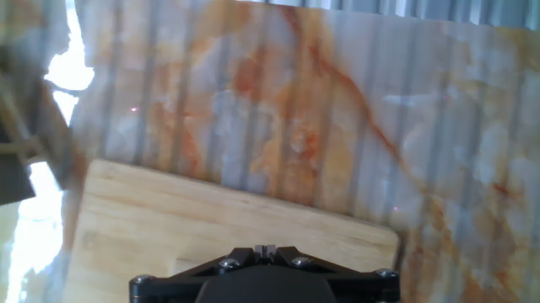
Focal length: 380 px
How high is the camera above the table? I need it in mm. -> 418 mm
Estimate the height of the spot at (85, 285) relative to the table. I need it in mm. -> 16 mm
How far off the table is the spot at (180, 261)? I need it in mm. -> 17 mm
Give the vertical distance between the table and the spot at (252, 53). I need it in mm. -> 0 mm
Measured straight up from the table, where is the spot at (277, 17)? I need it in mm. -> 0 mm
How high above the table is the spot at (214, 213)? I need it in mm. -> 16 mm
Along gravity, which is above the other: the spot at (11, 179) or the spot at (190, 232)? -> the spot at (11, 179)
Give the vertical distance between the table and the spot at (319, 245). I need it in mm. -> 16 mm
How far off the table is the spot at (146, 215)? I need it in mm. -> 17 mm
